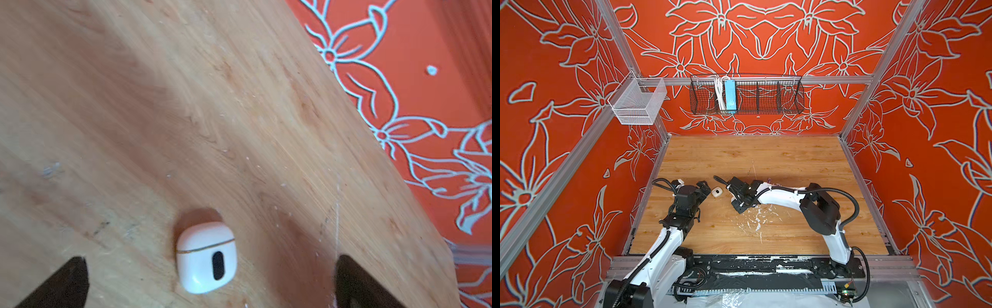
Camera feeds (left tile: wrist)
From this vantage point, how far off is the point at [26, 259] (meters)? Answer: 0.139 m.
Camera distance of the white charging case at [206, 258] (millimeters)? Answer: 205 mm or so.
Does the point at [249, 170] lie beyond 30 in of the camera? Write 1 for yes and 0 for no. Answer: 0
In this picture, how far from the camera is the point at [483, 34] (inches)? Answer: Approximately 17.9 in.
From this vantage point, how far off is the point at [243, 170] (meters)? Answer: The point at [243, 170] sits about 0.288 m away.
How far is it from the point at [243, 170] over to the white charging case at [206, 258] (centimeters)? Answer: ~10.6 cm
